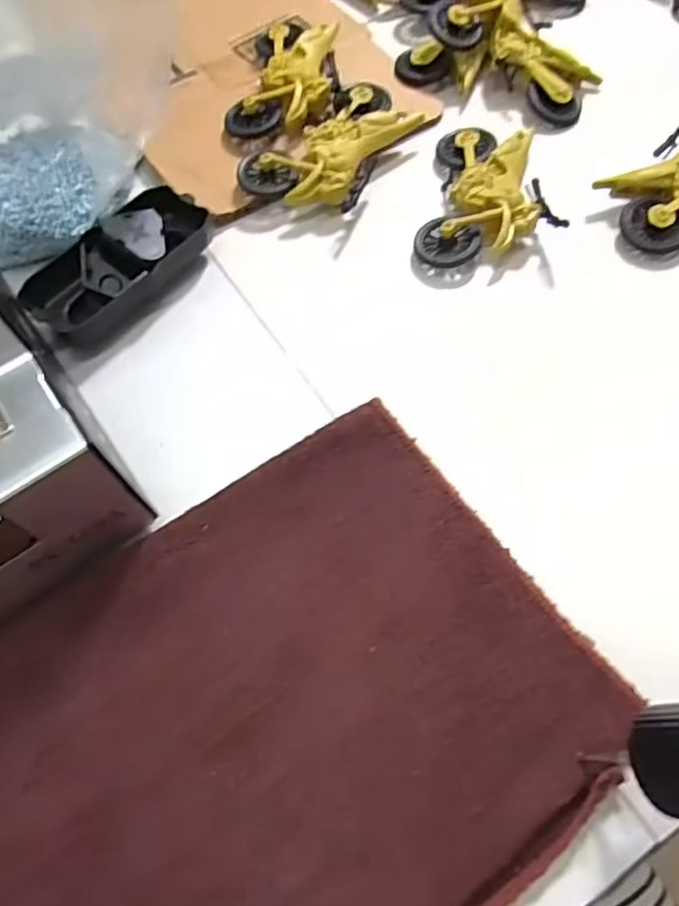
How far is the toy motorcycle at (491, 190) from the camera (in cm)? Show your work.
Endpoints: (423, 226), (569, 225)
Actual span ≈ 8.7 cm
Span in the image = √((569 − 423)² + (226 − 225)²) = 146 px
Focal length ≈ 600 px
Distance = focal length × actual span / span in the image = 600 × 8.7 / 146 = 35.8 cm
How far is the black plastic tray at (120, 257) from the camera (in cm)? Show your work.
Endpoints: (45, 325), (200, 206)
Actual span ≈ 11.1 cm
Span in the image = √((200 − 45)² + (325 − 206)²) = 195 px
Distance = focal length × actual span / span in the image = 600 × 11.1 / 195 = 34.2 cm
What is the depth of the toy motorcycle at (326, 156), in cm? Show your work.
Endpoints: (239, 185), (438, 114)
Actual span ≈ 13.6 cm
Span in the image = √((438 − 239)² + (185 − 114)²) = 211 px
Distance = focal length × actual span / span in the image = 600 × 13.6 / 211 = 38.7 cm
